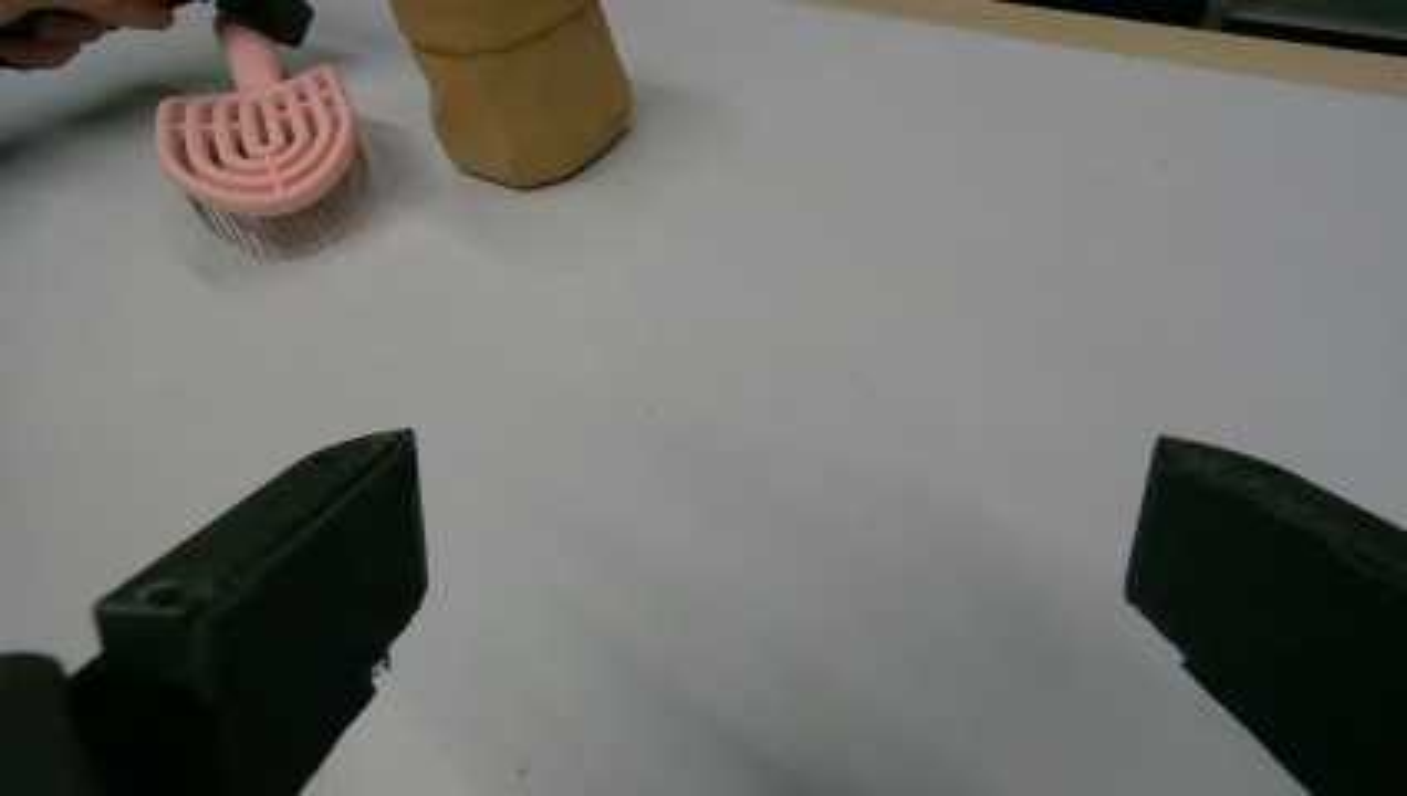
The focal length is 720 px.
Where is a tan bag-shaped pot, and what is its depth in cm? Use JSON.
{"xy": [516, 58], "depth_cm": 25.9}
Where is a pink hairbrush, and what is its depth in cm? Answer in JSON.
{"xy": [260, 157], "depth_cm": 28.1}
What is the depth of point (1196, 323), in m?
0.210
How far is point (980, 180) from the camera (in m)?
0.271
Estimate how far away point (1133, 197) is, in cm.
25.3
